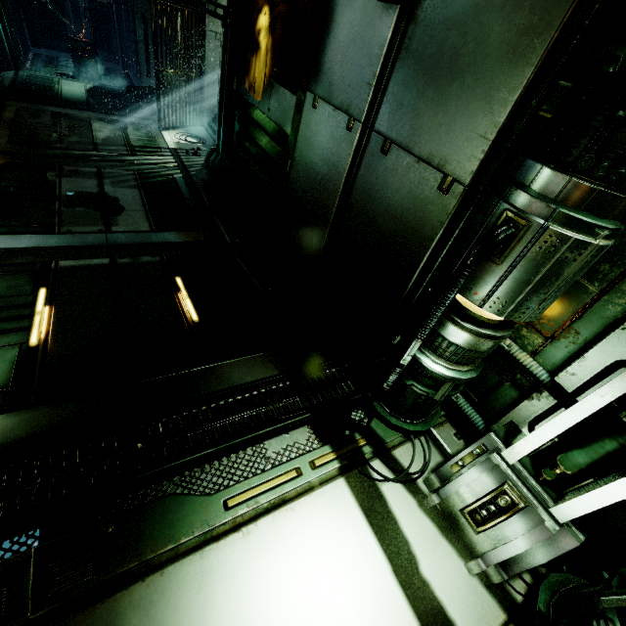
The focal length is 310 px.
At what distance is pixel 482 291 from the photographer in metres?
2.09

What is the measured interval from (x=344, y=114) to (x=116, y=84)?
1311 cm

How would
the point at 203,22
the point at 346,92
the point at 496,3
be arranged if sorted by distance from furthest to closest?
the point at 203,22 → the point at 346,92 → the point at 496,3

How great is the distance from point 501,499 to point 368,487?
1010 mm

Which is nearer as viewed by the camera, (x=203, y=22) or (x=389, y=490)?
(x=389, y=490)

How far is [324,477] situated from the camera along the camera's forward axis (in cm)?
269

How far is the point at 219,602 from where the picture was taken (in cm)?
197

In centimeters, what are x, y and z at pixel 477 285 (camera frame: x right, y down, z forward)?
(110, -19, 210)

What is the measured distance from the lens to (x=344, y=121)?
13.9ft

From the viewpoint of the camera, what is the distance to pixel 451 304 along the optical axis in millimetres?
2365

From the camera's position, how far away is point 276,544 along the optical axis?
2.26 metres

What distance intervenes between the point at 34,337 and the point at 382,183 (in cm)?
418

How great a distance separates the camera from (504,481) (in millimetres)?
2367

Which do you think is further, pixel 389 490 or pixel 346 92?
pixel 346 92

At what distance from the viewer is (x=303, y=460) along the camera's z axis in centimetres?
271

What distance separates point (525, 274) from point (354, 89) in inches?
135

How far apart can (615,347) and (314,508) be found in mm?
2512

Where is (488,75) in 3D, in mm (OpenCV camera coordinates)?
(1479, -1998, 2637)

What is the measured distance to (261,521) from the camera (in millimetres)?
2342

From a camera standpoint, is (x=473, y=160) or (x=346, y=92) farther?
(x=346, y=92)

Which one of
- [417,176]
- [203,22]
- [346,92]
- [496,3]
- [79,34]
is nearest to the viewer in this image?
[496,3]

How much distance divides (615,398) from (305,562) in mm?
2351

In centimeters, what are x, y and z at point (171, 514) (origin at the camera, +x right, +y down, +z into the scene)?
(-99, 142, 220)
